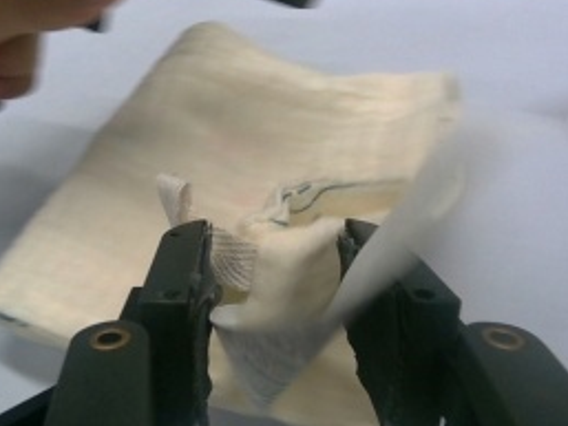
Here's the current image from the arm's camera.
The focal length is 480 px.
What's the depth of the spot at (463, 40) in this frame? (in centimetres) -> 25.0 cm
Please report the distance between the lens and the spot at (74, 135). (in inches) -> 9.9 in
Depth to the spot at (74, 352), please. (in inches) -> 2.5 in
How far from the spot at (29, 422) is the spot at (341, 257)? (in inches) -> 2.6 in
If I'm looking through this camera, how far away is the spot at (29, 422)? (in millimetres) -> 58 mm
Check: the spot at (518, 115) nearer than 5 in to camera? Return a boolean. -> false
